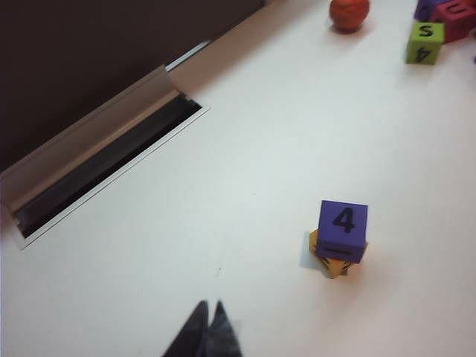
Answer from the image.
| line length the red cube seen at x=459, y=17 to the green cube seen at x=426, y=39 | 86 mm |
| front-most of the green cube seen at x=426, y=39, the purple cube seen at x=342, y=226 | the purple cube |
